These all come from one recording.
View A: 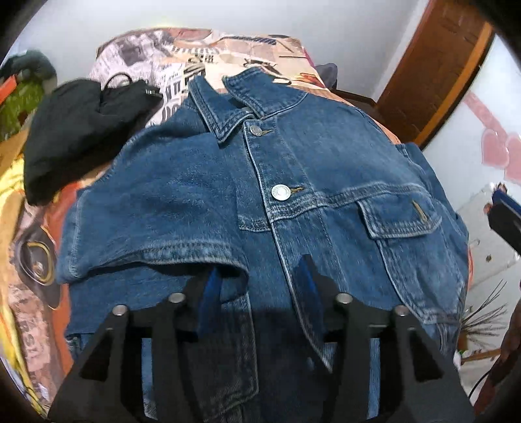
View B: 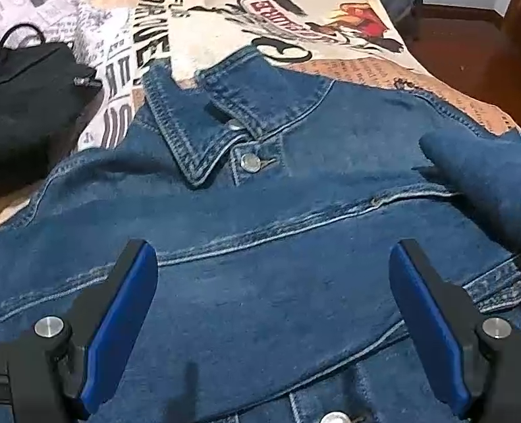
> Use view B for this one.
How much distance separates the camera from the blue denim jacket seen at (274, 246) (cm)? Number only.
25.7
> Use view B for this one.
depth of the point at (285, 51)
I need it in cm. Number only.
39.1
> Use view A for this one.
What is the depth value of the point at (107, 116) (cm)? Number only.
19.4
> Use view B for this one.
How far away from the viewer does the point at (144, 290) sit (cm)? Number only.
11.0
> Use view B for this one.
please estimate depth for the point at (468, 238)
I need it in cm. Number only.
23.6
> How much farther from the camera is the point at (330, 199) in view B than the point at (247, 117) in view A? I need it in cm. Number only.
5.7
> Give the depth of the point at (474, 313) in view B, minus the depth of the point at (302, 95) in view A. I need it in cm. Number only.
-16.1
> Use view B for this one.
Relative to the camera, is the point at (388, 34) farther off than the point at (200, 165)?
yes
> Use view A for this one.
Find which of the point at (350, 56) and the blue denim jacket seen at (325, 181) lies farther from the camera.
point at (350, 56)
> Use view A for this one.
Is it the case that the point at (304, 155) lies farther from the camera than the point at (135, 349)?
yes
